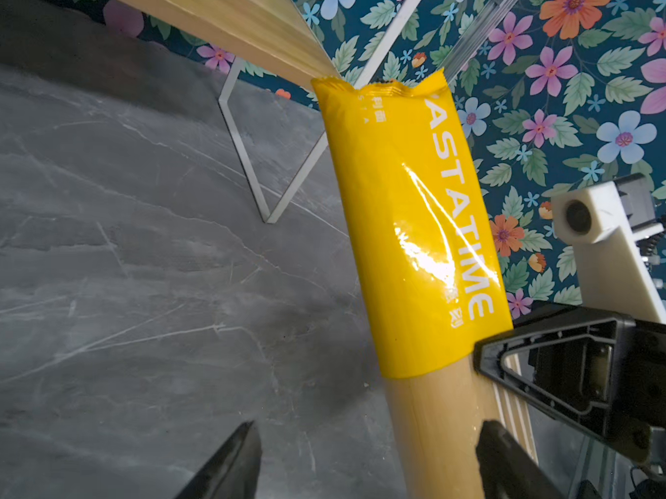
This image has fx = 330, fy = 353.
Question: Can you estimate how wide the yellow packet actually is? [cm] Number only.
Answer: 8

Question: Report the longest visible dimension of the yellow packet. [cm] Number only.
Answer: 14

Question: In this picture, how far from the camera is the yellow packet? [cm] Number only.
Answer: 17

